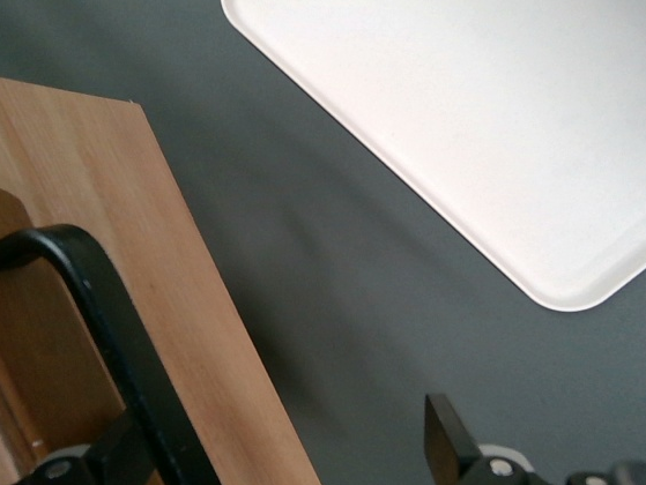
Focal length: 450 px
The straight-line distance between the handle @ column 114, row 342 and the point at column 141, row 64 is 14.7 inches.
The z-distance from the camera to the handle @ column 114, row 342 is 4.1 inches.
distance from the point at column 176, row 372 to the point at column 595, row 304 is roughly 11.5 inches
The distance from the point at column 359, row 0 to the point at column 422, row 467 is 15.5 inches.
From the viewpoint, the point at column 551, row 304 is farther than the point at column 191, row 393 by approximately 5.9 inches.
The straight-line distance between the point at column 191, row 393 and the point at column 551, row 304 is 10.7 inches.
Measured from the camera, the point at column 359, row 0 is 13.3 inches away.
